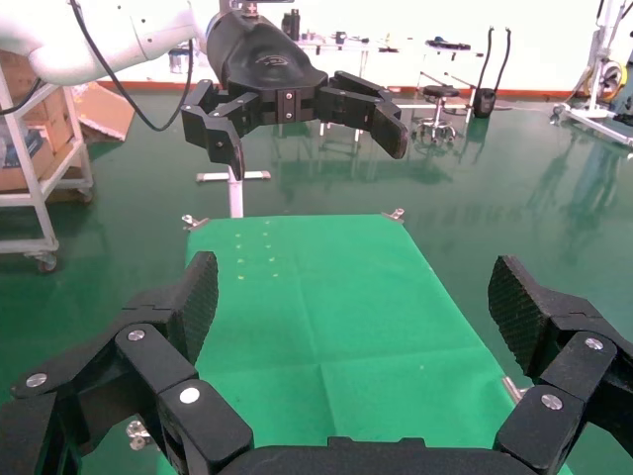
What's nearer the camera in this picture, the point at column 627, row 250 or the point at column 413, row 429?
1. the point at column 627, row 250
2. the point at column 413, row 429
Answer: 2.
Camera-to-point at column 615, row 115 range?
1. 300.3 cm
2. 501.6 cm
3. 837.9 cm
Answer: 1.
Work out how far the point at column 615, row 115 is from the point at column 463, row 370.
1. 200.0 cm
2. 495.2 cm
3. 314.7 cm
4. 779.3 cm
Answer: 3.
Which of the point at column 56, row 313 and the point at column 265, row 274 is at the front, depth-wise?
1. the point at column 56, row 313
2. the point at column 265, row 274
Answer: 2.
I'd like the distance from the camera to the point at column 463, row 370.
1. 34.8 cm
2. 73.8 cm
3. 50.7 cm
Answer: 2.
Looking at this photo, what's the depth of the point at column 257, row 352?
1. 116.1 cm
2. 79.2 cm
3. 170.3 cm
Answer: 2.
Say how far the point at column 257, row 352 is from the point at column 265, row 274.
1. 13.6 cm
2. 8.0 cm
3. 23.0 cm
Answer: 3.
